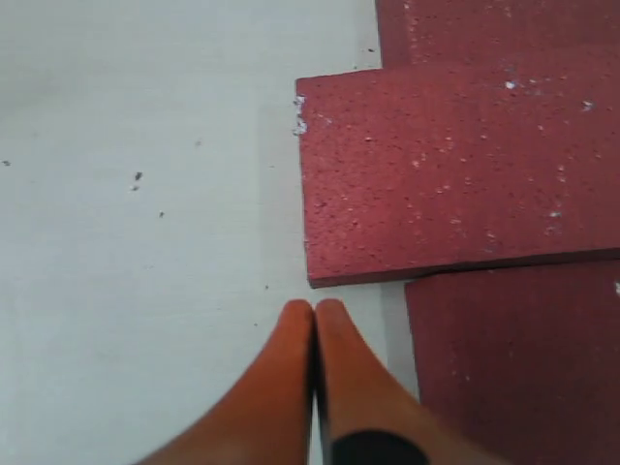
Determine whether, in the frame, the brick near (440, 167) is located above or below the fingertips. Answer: Above.
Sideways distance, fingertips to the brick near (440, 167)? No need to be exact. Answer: Right by 76 mm.
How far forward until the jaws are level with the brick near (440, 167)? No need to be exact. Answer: Approximately 171 mm.
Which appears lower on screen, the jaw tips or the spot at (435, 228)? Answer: The jaw tips.
